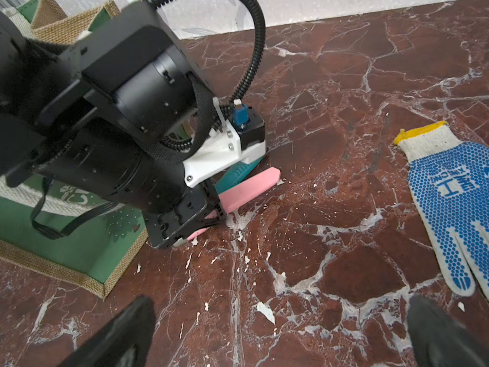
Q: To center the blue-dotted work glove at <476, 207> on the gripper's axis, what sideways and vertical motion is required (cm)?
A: right: 23.0, down: 9.4
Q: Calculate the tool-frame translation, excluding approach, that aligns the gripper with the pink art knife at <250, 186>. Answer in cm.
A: left: 4.1, down: 9.8
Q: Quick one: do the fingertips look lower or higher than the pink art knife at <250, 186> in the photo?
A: lower
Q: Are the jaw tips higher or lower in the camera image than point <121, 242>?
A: lower
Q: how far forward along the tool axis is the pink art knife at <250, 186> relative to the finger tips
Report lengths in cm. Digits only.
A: 23.6
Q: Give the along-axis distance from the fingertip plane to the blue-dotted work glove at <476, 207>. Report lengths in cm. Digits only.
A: 18.6
